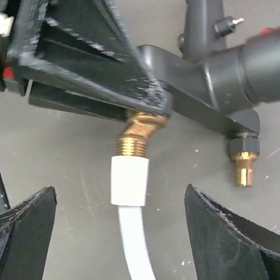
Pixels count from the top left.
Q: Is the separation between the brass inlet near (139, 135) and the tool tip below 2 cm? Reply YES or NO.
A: NO
